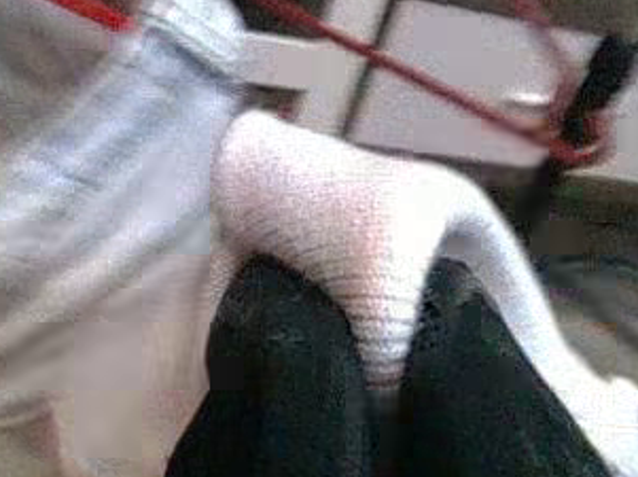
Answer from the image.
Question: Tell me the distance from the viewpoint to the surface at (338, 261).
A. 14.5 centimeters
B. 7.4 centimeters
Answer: B. 7.4 centimeters

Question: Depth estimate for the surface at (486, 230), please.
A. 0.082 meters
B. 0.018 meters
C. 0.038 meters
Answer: A. 0.082 meters

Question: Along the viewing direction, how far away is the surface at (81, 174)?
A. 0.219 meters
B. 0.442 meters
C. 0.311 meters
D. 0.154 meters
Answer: C. 0.311 meters

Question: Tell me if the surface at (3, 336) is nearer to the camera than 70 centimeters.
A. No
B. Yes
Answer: B. Yes

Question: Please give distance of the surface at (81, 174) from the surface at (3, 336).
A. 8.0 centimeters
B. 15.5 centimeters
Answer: A. 8.0 centimeters

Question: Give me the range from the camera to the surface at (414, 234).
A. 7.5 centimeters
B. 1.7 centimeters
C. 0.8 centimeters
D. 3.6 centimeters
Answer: A. 7.5 centimeters

